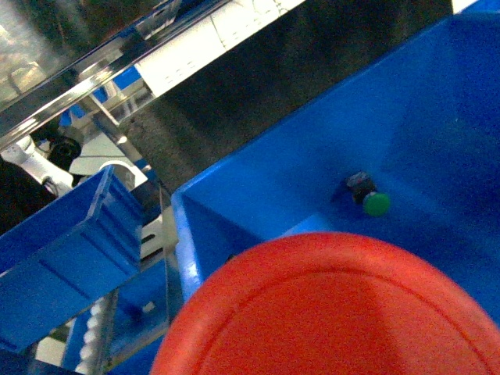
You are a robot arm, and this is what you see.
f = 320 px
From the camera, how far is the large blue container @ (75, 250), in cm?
59.8
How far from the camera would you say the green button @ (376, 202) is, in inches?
16.9
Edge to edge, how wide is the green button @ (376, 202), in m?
0.037
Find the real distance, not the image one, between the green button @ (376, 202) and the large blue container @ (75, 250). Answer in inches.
21.4
